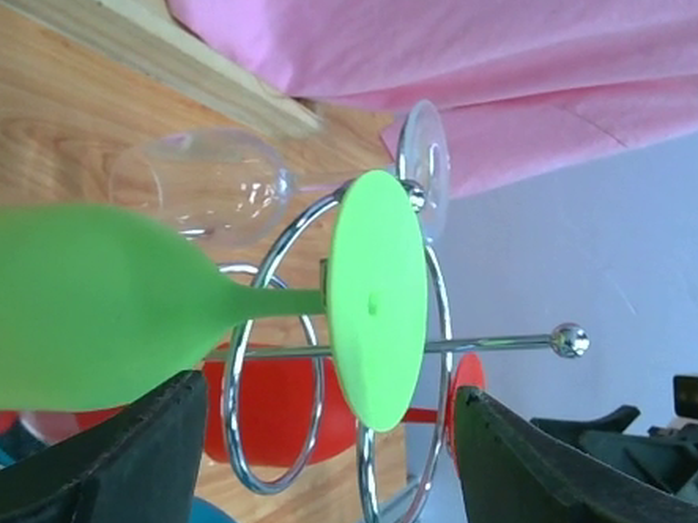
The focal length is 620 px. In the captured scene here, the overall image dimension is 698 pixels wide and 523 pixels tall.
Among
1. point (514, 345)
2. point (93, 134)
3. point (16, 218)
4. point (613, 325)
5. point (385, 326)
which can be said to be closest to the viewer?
point (385, 326)

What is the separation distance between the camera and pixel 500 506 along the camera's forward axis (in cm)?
9.7

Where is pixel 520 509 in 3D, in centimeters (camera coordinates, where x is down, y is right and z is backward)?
(3.6, 2.5, -8.7)

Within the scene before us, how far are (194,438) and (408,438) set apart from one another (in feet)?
2.995

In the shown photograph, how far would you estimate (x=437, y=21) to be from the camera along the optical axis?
538mm

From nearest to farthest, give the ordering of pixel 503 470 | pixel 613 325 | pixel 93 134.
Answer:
pixel 503 470 → pixel 93 134 → pixel 613 325

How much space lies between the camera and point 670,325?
853mm

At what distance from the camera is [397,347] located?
0.192 meters

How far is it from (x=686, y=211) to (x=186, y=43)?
71.6 cm

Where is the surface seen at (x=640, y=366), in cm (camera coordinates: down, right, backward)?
(14.7, 40.8, -86.3)

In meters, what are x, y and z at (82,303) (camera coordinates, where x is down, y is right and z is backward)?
(0.013, -0.086, -0.194)

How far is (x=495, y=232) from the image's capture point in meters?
0.960

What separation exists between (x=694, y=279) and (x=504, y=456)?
2.862ft

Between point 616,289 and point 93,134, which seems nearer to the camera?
point 93,134

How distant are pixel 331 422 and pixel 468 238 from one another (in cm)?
66.1

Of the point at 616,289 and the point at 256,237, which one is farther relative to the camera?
the point at 616,289

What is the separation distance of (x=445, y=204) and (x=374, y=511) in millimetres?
172

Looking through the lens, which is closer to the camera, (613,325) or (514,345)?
(514,345)

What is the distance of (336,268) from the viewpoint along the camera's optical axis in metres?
0.151

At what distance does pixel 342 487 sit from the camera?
730mm

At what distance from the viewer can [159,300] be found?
0.195 meters

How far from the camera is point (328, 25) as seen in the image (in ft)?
1.875
